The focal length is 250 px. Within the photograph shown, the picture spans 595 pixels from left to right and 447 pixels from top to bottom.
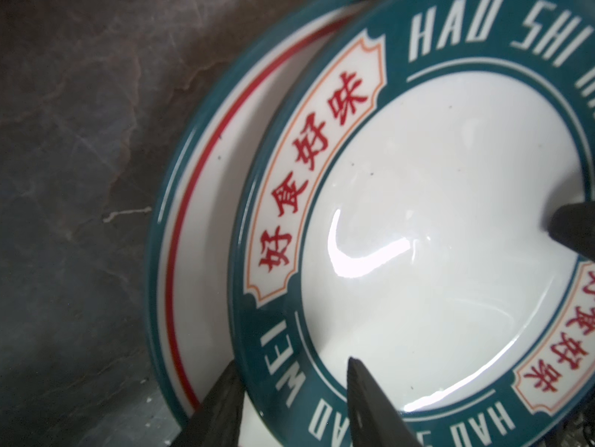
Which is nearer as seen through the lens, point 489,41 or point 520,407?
point 489,41

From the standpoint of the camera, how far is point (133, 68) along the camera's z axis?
0.081 m

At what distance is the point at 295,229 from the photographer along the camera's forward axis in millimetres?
90

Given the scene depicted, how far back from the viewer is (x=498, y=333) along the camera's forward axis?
0.133m

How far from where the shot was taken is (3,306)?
8.1 cm

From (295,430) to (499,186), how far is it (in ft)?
0.427

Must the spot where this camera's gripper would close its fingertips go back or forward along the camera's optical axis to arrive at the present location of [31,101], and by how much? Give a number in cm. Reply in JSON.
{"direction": "back", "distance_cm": 1.9}

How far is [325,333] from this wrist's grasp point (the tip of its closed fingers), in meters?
0.020

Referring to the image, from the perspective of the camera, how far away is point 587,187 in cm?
12.1

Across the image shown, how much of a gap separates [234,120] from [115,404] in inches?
4.40

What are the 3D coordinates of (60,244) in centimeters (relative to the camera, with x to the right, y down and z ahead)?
(-7.9, 0.7, 8.3)

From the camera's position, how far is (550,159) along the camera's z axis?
11.4 cm

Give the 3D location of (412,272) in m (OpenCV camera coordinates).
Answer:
(0.051, 0.021, 0.112)

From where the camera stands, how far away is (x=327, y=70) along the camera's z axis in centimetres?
7.6

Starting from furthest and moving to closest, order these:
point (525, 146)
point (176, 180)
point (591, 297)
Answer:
1. point (591, 297)
2. point (525, 146)
3. point (176, 180)

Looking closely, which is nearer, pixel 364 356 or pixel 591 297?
pixel 364 356

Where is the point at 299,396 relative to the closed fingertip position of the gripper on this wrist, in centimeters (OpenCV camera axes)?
(0.2, 1.2, 0.6)

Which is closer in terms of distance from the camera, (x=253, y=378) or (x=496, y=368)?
(x=253, y=378)

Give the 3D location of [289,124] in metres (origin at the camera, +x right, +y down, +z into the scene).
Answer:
(-0.003, -0.028, 0.077)

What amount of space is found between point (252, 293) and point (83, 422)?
8.4cm

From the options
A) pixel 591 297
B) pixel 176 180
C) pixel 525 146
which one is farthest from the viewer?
pixel 591 297

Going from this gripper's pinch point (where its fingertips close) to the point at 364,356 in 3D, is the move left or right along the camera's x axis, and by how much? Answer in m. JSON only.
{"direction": "right", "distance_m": 0.032}

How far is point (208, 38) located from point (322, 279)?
0.298 feet

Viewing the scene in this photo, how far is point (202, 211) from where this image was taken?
8.2 centimetres

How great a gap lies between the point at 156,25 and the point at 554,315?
0.729ft

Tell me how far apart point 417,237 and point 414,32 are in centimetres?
7.0

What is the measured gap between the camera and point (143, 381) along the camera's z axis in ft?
0.325
